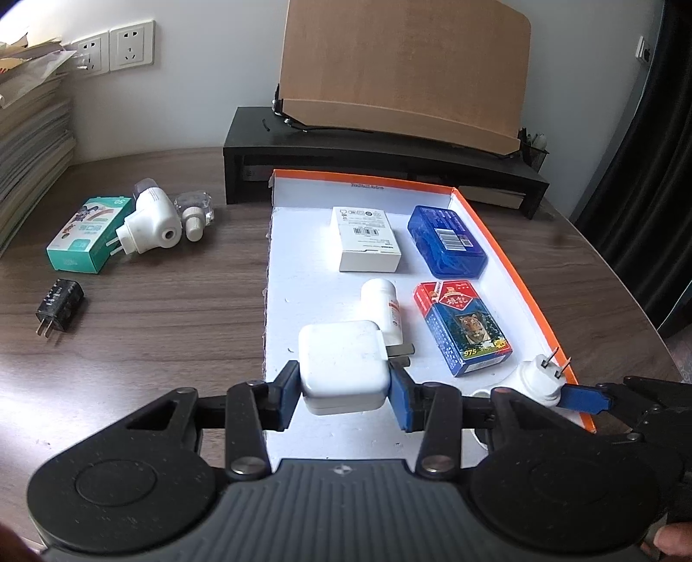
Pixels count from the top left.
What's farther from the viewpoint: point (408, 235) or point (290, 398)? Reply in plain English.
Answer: Of point (408, 235) and point (290, 398), the one with the larger depth is point (408, 235).
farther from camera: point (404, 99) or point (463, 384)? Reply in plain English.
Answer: Of the pair point (404, 99) and point (463, 384), the one farther out is point (404, 99).
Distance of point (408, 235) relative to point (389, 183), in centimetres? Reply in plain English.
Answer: The estimated distance from point (408, 235) to point (389, 183) is 6.9 cm.
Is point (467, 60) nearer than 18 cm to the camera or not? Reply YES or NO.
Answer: NO
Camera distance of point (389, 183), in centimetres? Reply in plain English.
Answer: From the viewpoint of this photo, point (389, 183) is 37.4 cm away.
